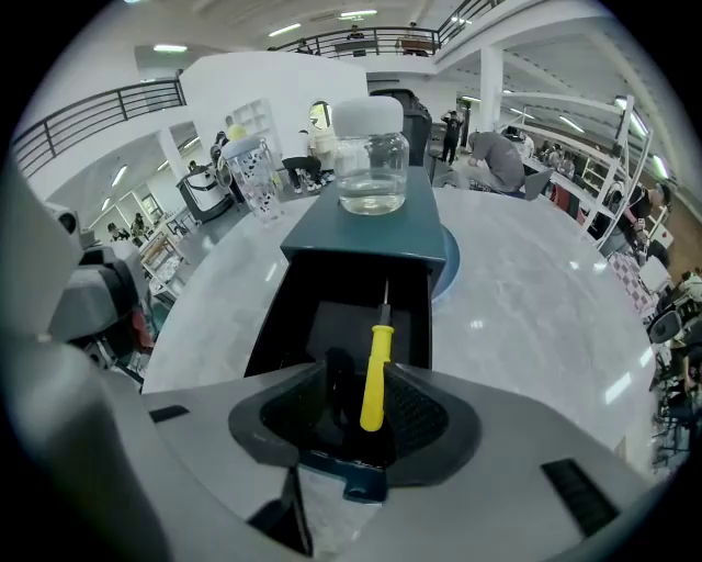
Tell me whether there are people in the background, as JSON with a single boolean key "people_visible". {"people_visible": true}
The point at (x=476, y=221): less than 10cm from camera? (yes/no) No.
Along the camera's viewing axis, how much farther is the point at (x=248, y=289) than the dark box at (x=361, y=237)? Roughly 11.3cm farther from the camera.
the point at (x=493, y=195) or the point at (x=466, y=330) nearer to camera Pretty sure it's the point at (x=466, y=330).
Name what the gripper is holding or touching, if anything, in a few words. Possibly the open drawer's front
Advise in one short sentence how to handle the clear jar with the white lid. Grip it gently around its sides and keep it upright so it doesn't tip or fall.
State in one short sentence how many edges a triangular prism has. A triangular prism has nine edges.
Range to the screwdriver at (x=377, y=352)? About 12.5cm from the camera.
